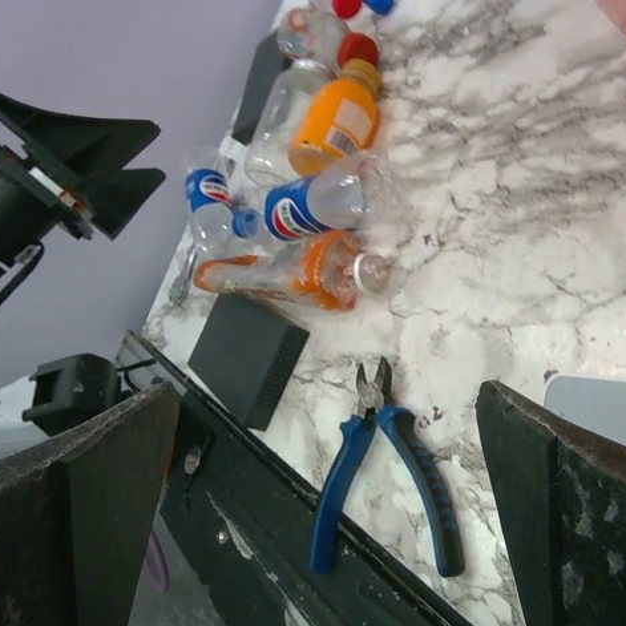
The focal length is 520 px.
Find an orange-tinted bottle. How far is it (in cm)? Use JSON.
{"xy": [339, 125], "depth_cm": 45.8}
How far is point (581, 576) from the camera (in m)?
0.08
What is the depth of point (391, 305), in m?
0.40
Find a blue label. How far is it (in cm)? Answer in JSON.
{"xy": [206, 186], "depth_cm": 63.6}
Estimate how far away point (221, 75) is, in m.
0.83
